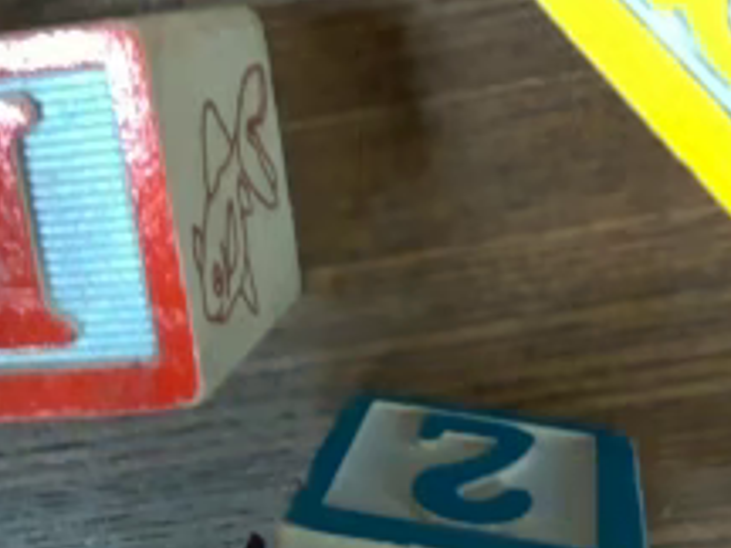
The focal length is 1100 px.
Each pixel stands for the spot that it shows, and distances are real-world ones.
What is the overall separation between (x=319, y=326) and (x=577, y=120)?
34mm

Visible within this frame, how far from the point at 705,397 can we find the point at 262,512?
4.9 centimetres

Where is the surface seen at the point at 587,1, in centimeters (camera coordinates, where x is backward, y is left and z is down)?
(-7.1, -1.5, -1.8)

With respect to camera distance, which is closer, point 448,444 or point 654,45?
point 654,45

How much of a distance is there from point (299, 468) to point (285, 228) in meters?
0.03

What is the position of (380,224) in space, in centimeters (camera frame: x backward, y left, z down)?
(-11.0, -0.2, -0.5)

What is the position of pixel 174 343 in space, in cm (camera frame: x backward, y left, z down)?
(-8.5, 1.4, 0.5)

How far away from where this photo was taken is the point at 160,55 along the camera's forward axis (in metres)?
0.08

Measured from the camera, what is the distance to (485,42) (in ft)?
0.34

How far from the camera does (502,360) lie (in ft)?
0.36

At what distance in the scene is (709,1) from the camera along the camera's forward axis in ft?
0.23

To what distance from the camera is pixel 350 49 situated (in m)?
0.11

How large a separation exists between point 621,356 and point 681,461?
1.3 centimetres

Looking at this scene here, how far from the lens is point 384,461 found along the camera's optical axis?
9.9cm

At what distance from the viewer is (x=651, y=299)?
106 mm

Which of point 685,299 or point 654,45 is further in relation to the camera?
point 685,299

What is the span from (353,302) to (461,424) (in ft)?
0.06

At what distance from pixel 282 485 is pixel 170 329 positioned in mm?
41

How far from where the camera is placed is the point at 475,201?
10.7cm

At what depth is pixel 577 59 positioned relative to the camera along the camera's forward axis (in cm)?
10.1
